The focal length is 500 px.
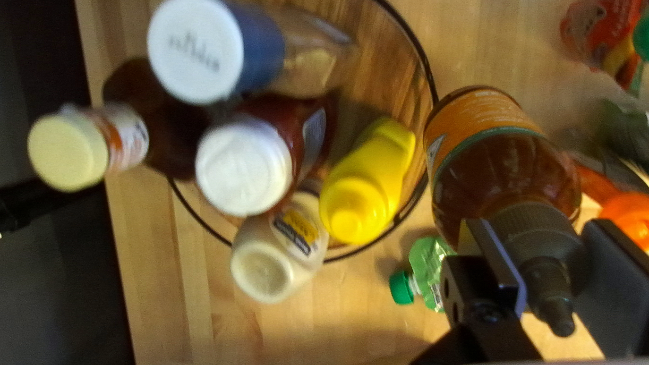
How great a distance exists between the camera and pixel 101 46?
0.472m

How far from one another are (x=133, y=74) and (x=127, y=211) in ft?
0.805

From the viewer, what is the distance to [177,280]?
20.69 inches

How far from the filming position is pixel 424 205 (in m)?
0.447

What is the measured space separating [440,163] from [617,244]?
0.269ft

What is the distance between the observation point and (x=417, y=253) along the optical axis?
445mm

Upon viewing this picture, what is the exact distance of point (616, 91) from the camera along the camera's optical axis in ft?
1.277

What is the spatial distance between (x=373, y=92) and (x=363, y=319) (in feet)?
0.749

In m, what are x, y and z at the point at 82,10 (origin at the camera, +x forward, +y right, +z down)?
(0.467, -0.218, -0.155)

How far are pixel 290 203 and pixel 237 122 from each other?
0.093m

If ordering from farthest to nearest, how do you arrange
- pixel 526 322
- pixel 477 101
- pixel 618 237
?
pixel 526 322
pixel 477 101
pixel 618 237

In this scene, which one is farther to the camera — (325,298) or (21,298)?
(21,298)

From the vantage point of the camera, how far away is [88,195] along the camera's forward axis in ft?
2.338

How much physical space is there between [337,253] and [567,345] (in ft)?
0.769

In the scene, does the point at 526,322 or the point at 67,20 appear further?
the point at 67,20

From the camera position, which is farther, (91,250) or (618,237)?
(91,250)

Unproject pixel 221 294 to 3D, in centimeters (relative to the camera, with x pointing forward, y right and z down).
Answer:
(51.9, -10.8, 11.9)

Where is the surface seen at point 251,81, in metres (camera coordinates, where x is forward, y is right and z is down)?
(0.226, -0.032, -0.045)

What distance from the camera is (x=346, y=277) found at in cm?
48.3

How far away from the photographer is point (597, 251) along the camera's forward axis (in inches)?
5.52

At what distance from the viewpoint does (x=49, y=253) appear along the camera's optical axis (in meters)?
0.645

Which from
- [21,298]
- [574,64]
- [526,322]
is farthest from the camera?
[21,298]

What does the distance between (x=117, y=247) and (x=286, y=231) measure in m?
0.281
